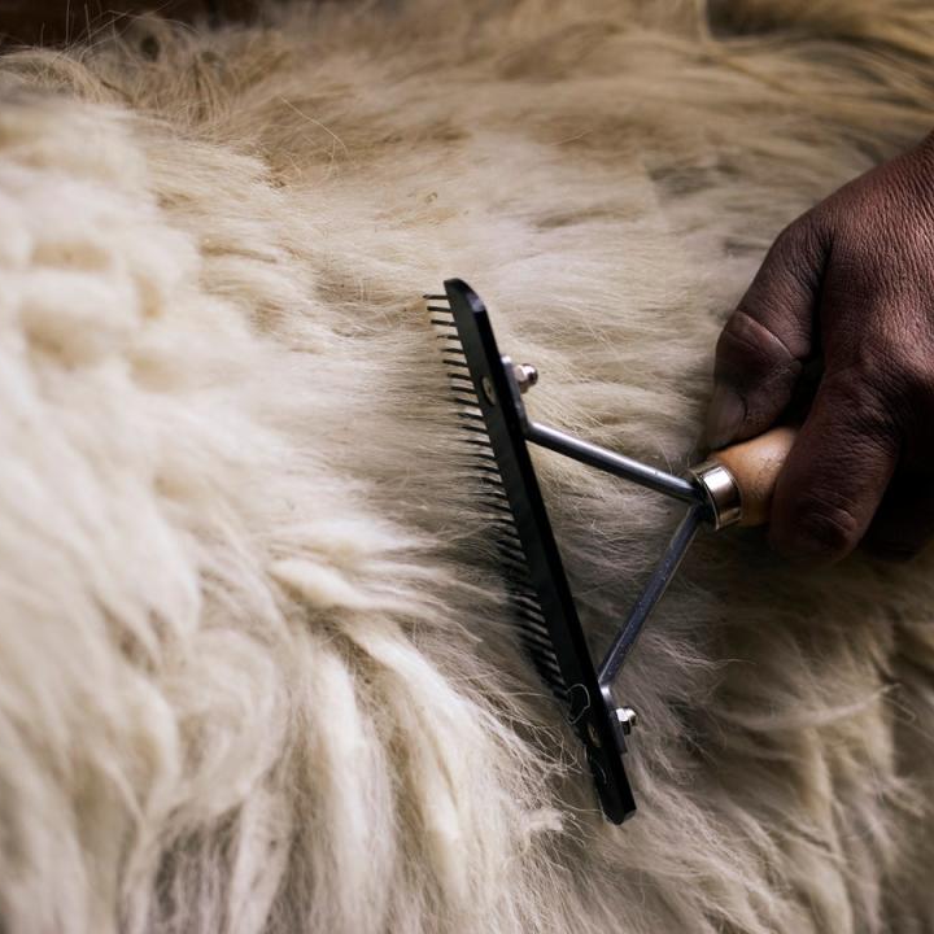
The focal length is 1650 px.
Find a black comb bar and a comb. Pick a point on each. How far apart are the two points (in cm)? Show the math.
Black comb bar: at (540, 559), depth ≈ 47.3 cm
Comb: at (533, 532), depth ≈ 46.8 cm
Gap in the image plane ≈ 0.8 cm
Depth gap = 47.3 - 46.8 = 0.5 cm
Distance = √(gap in the image plane² + depth gap²) = √(0.8² + 0.5²) = 0.9 cm
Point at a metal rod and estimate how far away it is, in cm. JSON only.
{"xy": [650, 594], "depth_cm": 48.5}
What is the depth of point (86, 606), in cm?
43.4
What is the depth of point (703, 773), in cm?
52.4
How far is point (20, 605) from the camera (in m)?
0.426
